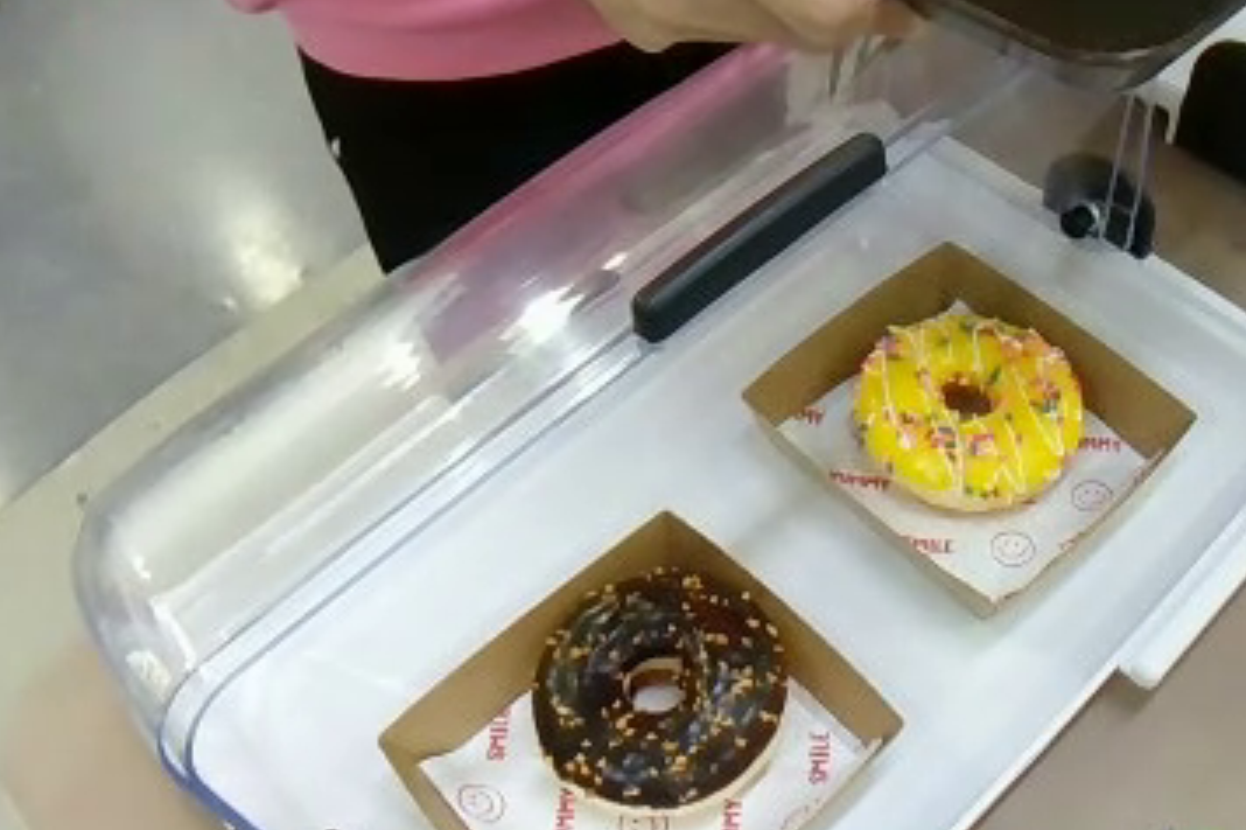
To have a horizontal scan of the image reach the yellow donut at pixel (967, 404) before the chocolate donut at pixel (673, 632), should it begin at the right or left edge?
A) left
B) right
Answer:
B)
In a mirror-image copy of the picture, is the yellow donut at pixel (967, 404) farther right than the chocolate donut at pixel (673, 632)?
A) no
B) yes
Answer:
A)
